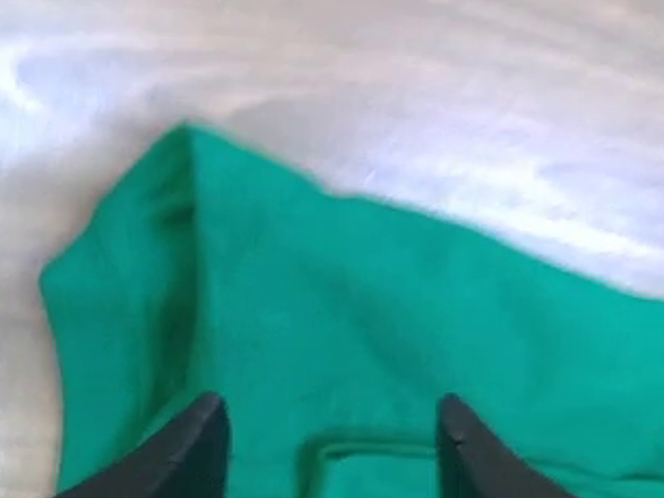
Taking depth into account, pixel x=317, y=389 and pixel x=555, y=231 are 93 millimeters apart.
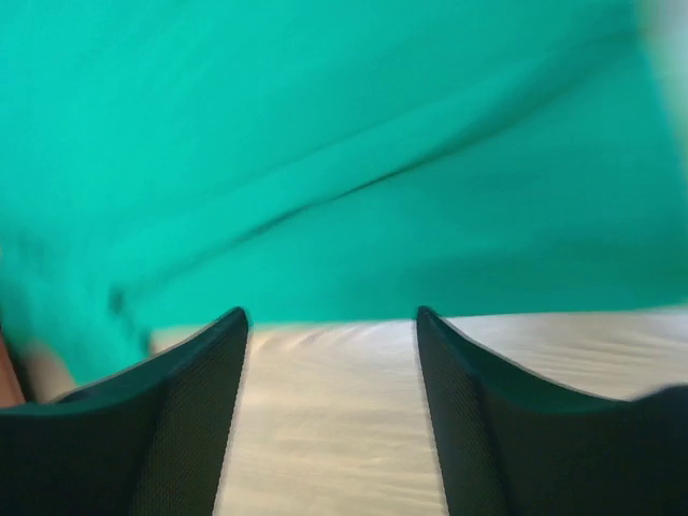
Taking depth into account, pixel x=375, y=130 and pixel x=257, y=174 are 84 millimeters apart.
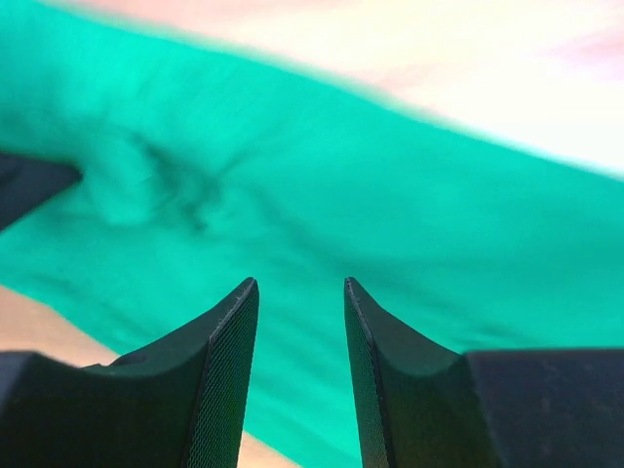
Taking depth into account, pixel x=5, y=272 and pixel x=275, y=341 are 226 millimeters apart.
